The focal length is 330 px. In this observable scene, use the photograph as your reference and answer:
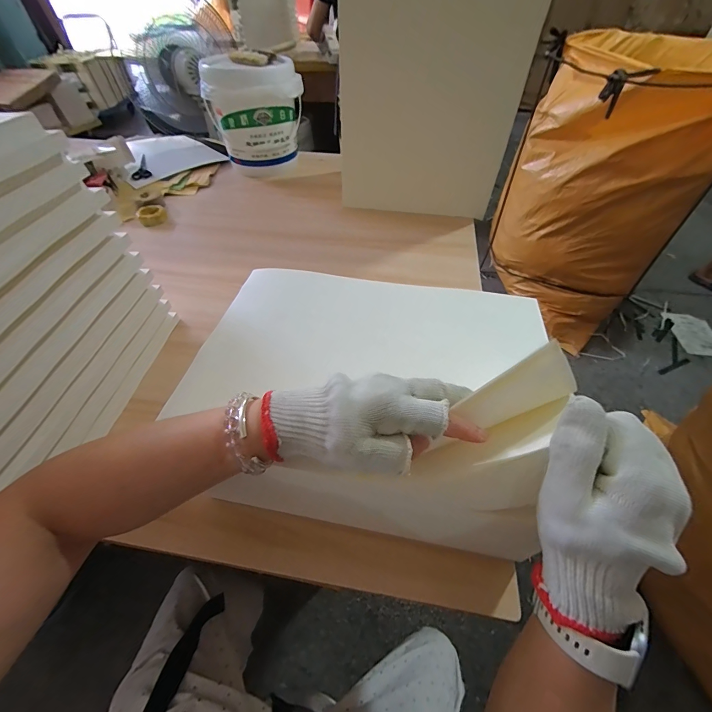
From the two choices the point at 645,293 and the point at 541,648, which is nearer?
the point at 541,648

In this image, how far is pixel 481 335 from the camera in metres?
0.40

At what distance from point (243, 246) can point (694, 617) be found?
145.1 cm

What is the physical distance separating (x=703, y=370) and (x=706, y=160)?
0.89 metres

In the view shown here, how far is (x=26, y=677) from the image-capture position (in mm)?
816

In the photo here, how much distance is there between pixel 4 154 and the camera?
337 millimetres

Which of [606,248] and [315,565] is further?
[606,248]

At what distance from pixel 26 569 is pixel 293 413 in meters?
0.20

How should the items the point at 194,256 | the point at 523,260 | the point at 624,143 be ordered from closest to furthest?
1. the point at 194,256
2. the point at 624,143
3. the point at 523,260

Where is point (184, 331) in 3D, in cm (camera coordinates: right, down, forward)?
(-32.2, -4.7, 62.2)

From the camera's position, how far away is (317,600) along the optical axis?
3.295 ft

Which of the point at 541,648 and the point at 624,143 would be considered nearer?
the point at 541,648

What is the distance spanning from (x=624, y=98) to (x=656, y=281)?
115.2 centimetres

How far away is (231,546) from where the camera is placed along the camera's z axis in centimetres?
39.6

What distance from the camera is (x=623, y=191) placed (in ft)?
4.03

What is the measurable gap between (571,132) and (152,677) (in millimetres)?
1868

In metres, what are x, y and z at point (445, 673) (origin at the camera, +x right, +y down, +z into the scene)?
(0.150, 0.534, 0.556)

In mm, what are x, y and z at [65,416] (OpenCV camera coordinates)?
(-365, 76, 416)

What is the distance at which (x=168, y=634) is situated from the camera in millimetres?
538

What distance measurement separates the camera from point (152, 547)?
1.249ft

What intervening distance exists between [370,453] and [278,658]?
106.2 cm

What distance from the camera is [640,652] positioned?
188 mm

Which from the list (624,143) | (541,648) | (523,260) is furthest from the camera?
(523,260)
